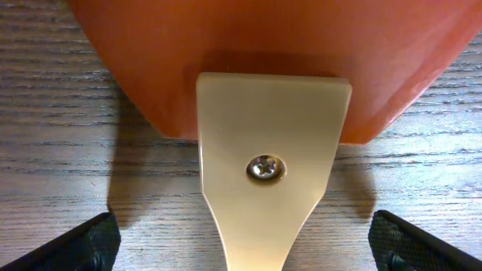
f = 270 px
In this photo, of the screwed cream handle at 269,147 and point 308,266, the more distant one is point 308,266.
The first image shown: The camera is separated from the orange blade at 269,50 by 5.6 cm.
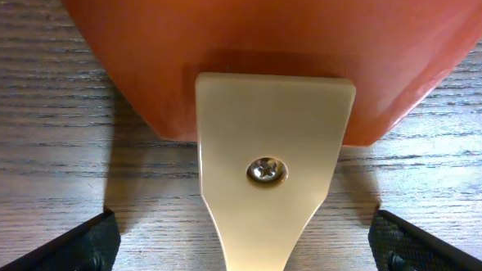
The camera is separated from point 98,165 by 8.6 cm.
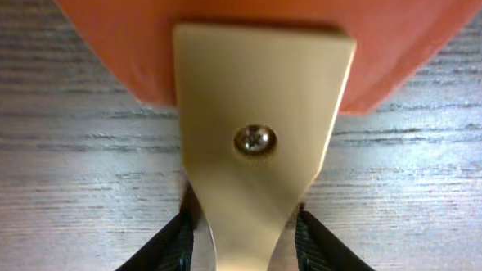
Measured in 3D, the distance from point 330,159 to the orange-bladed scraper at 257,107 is 4.0 cm.
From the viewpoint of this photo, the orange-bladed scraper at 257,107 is 5.6 cm away.
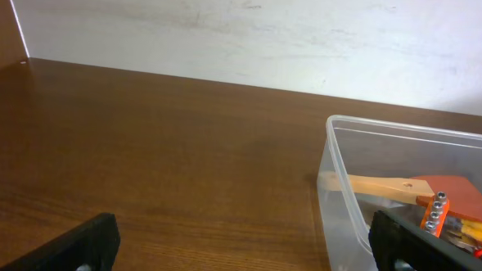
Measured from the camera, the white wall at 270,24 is 55.4 cm away.
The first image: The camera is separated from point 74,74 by 7.3 cm.
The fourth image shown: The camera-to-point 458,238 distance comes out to 27.5 cm.
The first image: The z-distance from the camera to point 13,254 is 11.0 cm.
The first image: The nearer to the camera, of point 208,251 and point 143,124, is point 143,124.
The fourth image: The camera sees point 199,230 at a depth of 28.8 cm.
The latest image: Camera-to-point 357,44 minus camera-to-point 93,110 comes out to 8.4 cm.
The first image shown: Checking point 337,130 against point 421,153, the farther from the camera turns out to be point 421,153.
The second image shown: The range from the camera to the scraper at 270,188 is 6.8 cm.
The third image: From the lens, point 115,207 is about 9.3 cm away.
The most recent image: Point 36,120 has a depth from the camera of 43.1 cm.
